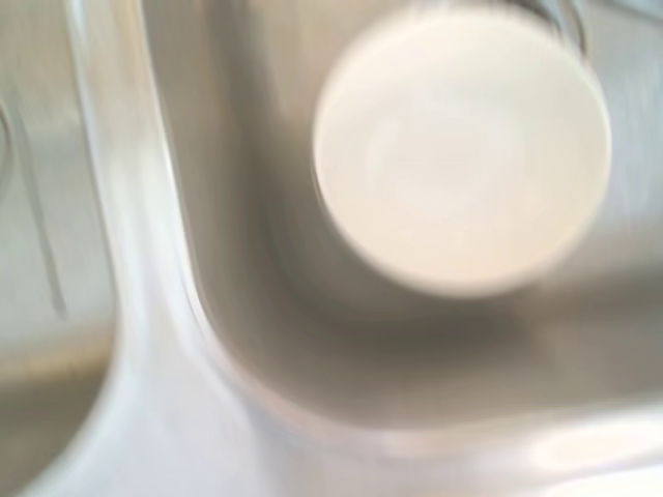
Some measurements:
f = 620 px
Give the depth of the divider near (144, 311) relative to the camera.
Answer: 0.225 metres
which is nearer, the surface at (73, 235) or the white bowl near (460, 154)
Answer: the white bowl near (460, 154)
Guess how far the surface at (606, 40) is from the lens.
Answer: 0.442 metres
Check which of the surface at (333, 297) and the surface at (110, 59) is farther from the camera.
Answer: the surface at (333, 297)
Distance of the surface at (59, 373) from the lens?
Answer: 0.444 metres
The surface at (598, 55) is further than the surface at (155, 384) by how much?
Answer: 0.216 metres
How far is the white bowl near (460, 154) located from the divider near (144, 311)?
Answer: 0.191 metres
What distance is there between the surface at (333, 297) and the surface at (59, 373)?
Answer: 0.201 metres
